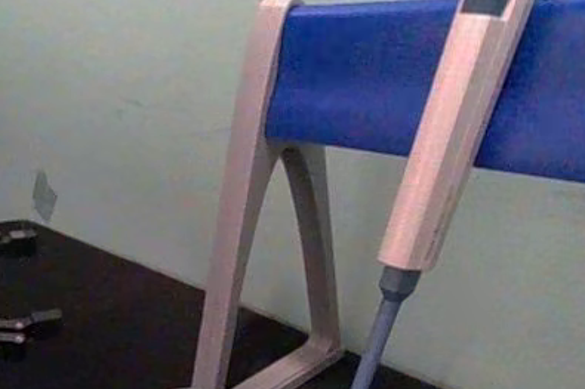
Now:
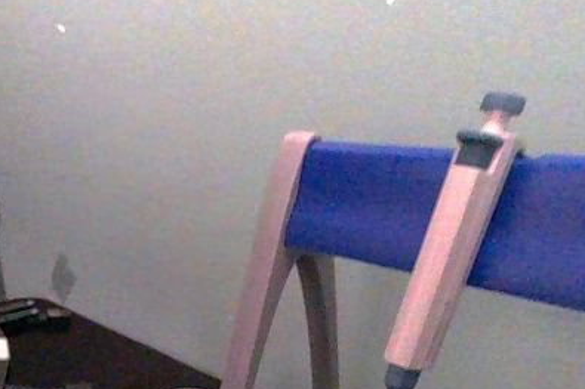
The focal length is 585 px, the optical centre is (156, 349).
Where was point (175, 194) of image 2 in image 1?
[150, 91]
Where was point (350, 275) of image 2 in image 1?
[342, 165]
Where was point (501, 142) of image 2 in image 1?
out of view
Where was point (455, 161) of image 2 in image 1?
[461, 10]
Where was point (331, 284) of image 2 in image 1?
[321, 177]
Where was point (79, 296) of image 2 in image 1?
[61, 213]
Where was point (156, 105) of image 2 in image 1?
out of view
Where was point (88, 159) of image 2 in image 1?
[54, 59]
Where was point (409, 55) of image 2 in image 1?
out of view
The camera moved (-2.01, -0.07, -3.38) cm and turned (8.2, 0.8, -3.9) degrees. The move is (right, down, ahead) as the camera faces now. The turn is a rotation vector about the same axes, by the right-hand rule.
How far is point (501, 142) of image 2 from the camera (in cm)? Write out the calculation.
Match in image 1: out of view, so can't triangulate
Depth ~ 26.4 cm
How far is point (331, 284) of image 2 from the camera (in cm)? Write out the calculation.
Match in image 1: (321, 177)
Lens distortion: small
Without the rotation = (321, 177) rotated by (-8.2, -0.8, 3.9) degrees = (316, 276)
Shift in x = 316 - 331 = -15 px
Pixels from centre = 316 - 156 = 160 px
Depth = (focal length * move right - pixels from centre * move ahead) / shift = (585 * (-2.01) - 160 * (-3.38)) / (-15) = (-1175.85 - (-540.8)) / (-15) = -635.05 / (-15) = 42.3 cm
